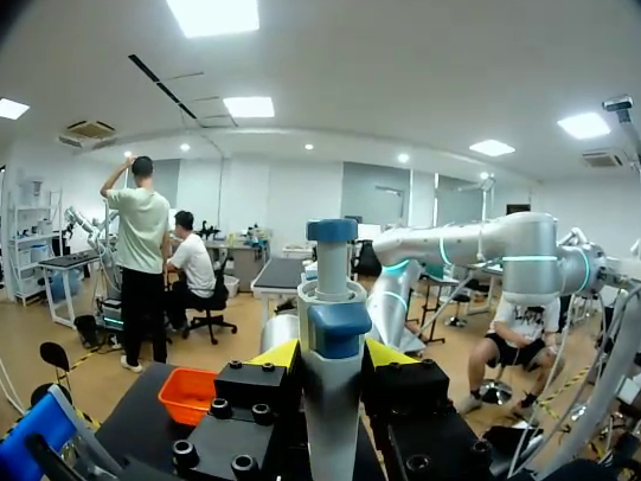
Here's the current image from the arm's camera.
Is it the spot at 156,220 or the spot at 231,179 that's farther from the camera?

The spot at 231,179.

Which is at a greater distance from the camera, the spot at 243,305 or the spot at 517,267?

The spot at 243,305.

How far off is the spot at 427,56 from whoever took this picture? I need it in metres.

1.52 m.

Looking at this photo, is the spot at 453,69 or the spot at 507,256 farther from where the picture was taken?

The spot at 453,69.

